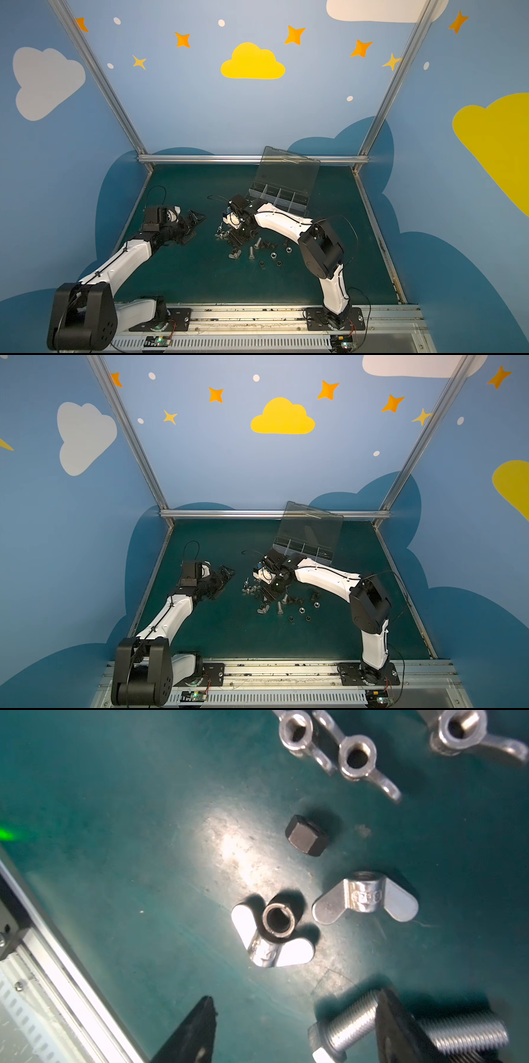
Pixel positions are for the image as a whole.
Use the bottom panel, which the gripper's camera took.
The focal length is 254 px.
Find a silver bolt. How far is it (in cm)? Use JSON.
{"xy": [347, 1024], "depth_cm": 14.6}
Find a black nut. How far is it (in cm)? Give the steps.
Pixel: (306, 834)
Edges: (288, 823), (324, 850)
Size in the image = sqrt((324 - 288)^2 + (850 - 823)^2) = 45 px
True size: about 2.2 cm
Distance = focal length * true size / size in the image = 254 * 2.2 / 45 = 12.4 cm
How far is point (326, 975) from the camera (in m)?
0.160
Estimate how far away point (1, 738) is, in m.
0.203
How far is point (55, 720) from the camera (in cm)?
18.4
